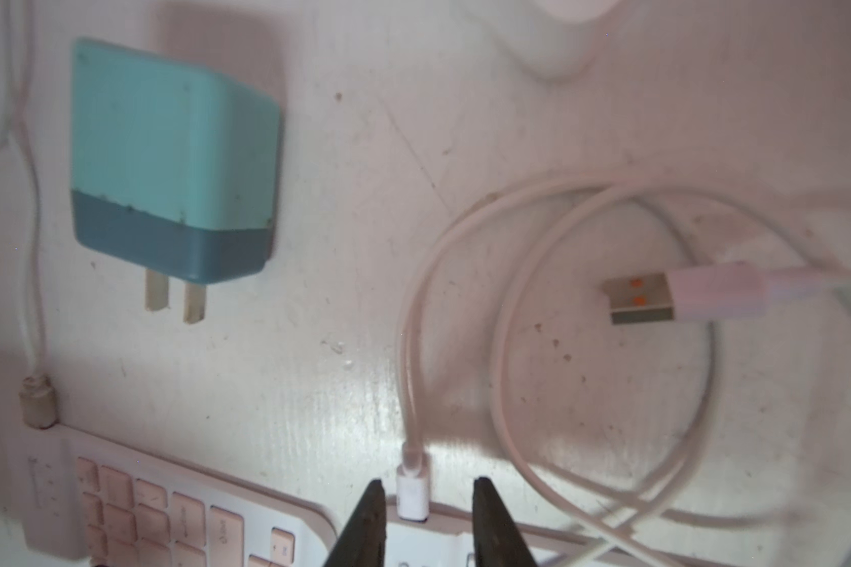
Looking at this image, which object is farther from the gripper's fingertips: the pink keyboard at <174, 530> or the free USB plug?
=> pink keyboard
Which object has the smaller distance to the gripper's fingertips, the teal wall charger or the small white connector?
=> small white connector
